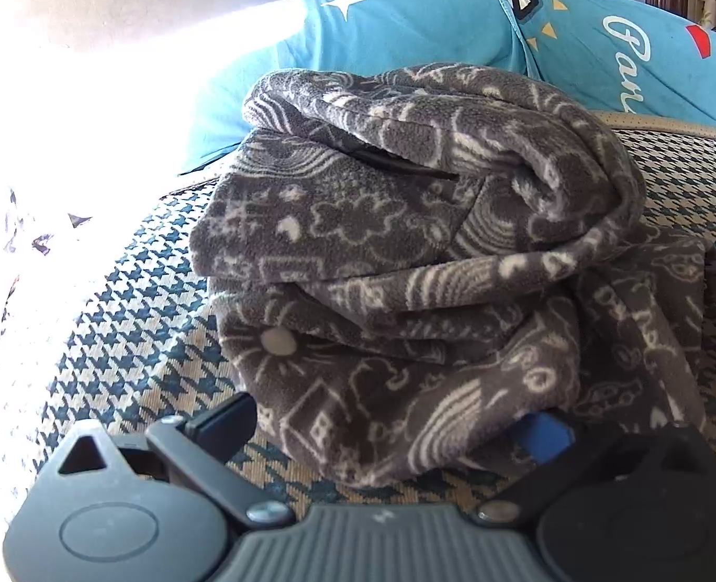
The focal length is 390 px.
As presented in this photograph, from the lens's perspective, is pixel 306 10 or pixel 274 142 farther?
pixel 306 10

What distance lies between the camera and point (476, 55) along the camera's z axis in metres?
0.348

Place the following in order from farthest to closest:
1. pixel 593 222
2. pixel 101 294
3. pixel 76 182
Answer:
pixel 76 182
pixel 101 294
pixel 593 222

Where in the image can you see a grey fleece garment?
[416,257]

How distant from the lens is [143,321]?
0.815 feet

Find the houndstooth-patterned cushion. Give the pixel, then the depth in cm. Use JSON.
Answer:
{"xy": [129, 341], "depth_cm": 23.8}

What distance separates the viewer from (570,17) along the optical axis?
0.325 m

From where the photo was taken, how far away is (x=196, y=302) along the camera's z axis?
0.832ft

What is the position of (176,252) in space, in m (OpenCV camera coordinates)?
(-0.151, -0.033, 0.299)

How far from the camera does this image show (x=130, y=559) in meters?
0.041

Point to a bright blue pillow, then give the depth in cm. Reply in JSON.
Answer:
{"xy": [426, 32], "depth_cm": 33.8}

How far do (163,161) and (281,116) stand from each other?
25.7cm

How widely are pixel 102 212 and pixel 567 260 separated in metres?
0.468

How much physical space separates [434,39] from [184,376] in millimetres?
383

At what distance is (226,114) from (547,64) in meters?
0.356

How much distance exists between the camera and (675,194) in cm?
26.4

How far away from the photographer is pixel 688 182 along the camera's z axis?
275 mm

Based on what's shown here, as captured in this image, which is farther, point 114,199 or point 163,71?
point 114,199

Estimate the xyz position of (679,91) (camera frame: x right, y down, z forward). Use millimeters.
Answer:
(450, -294, 358)

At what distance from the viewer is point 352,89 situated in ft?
0.535
